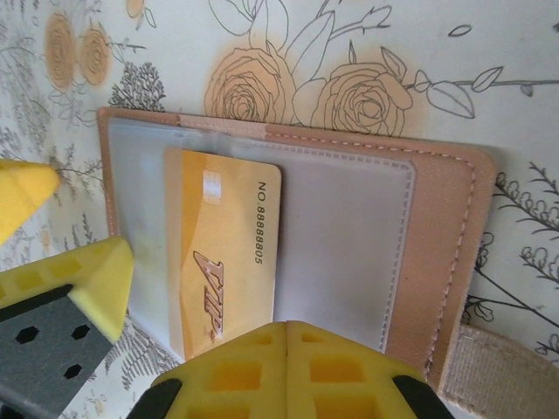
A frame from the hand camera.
distance point 451,44 and point 436,383
(a) 8.1cm
(b) 13.5cm
a
Compared with point 131,333, is point 301,122 closer to the camera?
(a) No
(b) Yes
b
Compare the depth of point 451,44 and point 190,128; which is closer to the camera?
(a) point 451,44
(b) point 190,128
a
